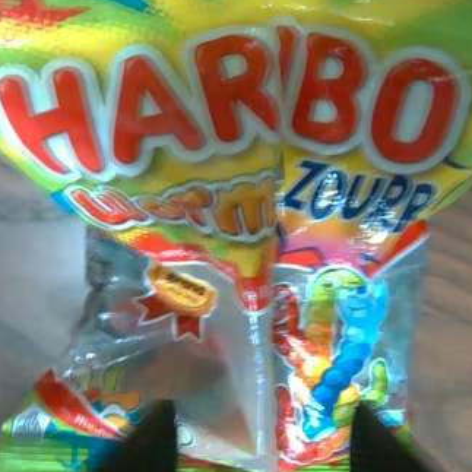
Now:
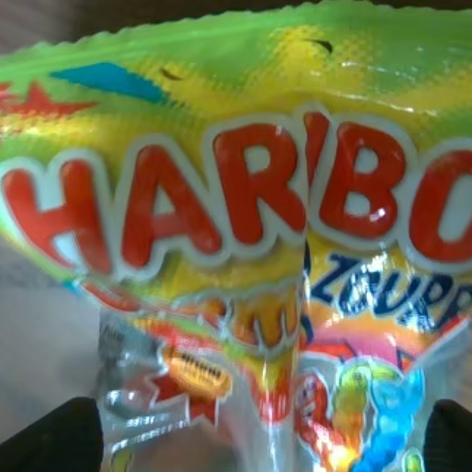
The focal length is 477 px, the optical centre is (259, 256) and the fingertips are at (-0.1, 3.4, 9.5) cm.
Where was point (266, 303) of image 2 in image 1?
[247, 192]
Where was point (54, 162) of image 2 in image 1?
[46, 70]
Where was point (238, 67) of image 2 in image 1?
out of view
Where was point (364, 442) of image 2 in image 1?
[334, 351]
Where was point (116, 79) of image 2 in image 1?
out of view
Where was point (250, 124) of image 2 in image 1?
[227, 35]
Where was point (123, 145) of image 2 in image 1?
[110, 54]
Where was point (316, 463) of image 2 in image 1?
[291, 373]
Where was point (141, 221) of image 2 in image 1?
[129, 121]
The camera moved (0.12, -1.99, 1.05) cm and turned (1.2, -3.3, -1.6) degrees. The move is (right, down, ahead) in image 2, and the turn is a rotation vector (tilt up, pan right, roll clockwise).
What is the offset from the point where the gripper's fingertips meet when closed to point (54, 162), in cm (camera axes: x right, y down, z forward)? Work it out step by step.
Same point in image 1: (46, 70)
Lens distortion: small
Without the rotation = (46, 70) rotated by (-1.2, 3.3, 1.6) degrees = (85, 80)
Disparity in y = 80 − 162 = -82 px
Pixels from centre = 80 − 256 = -176 px
Depth = (focal length × move down − pixels from centre × move ahead) ÷ disparity = (477 × (-1.99) − (-176) × 1.05) ÷ (-82) = (-949.23 − (-184.8)) ÷ (-82) = -764.43 ÷ (-82) = 9.3 cm
Right of the camera = (x − centre x) × depth ÷ focal length = (54 − 259) × 9.3 ÷ 477 = -4.0 cm
Down from the camera = (y − centre y) × depth ÷ focal length = (162 − 256) × 9.3 ÷ 477 = -1.8 cm
Offset = (right, down, depth) − fingertips = (-4.0, -1.8, 9.3) − (-0.1, 3.4, 9.5) = (-3.9, -5.2, -0.2) cm
Is that point where the fingertips would close? no
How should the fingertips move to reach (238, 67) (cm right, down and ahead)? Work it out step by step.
Same point in image 1: out of view, so can't triangulate
Depth ≈ 8.3 cm
Right of the camera = (x − centre x) × depth ÷ focal length = (238 − 259) × 8.3 ÷ 477 = -0.4 cm
Down from the camera = (y − centre y) × depth ÷ focal length = (67 − 256) × 8.3 ÷ 477 = -3.3 cm
Offset = (right, down, depth) − fingertips = (-0.4, -3.3, 8.3) − (-0.1, 3.4, 9.5) = (-0.3, -6.7, -1.2) cm
Is that point where the fingertips would close? no
